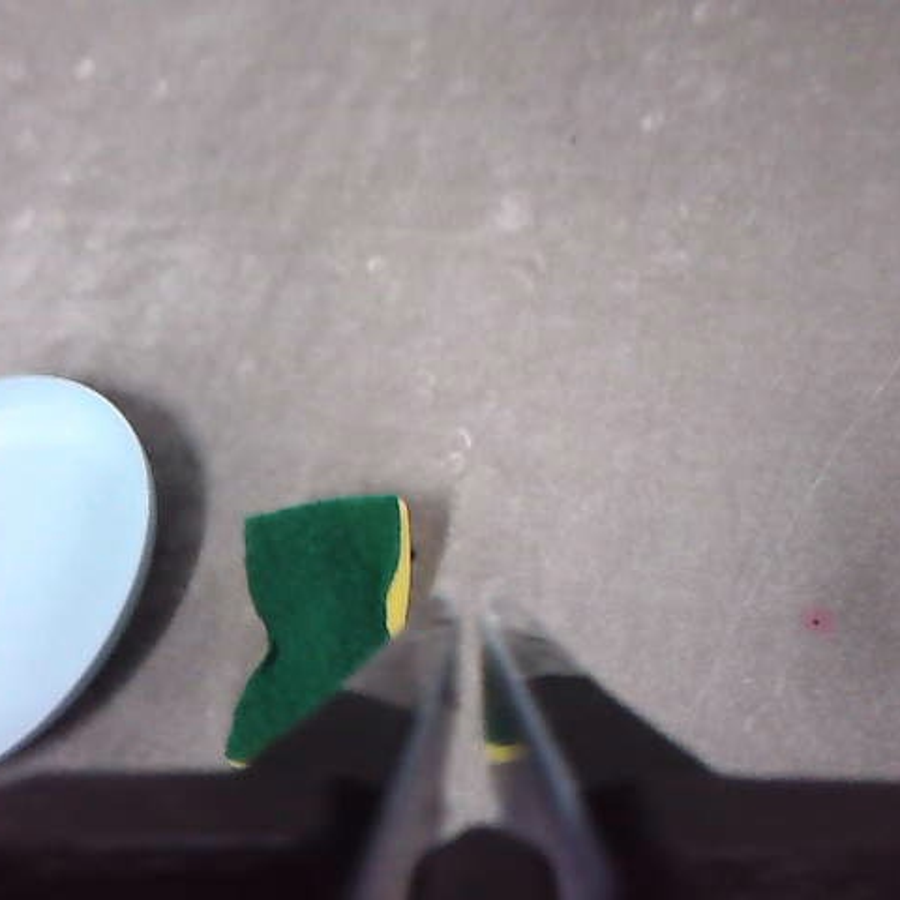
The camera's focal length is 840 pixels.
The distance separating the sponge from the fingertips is twenty centimetres.
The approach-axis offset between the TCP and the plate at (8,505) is twenty-seven centimetres.
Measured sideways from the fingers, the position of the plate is twenty-three centimetres to the left.
